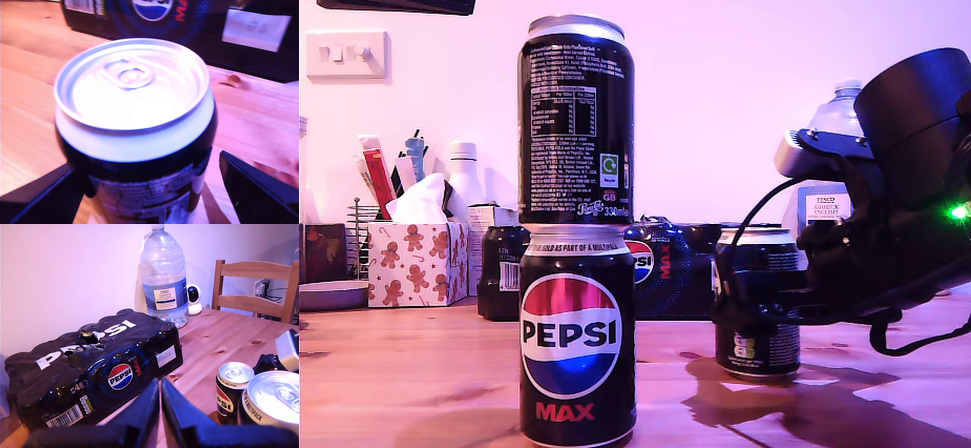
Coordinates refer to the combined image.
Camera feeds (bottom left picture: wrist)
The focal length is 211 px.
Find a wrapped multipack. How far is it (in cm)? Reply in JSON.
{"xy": [93, 368], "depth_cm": 42.7}
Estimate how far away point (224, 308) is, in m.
0.95
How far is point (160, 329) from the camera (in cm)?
52.7
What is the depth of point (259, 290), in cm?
135.3
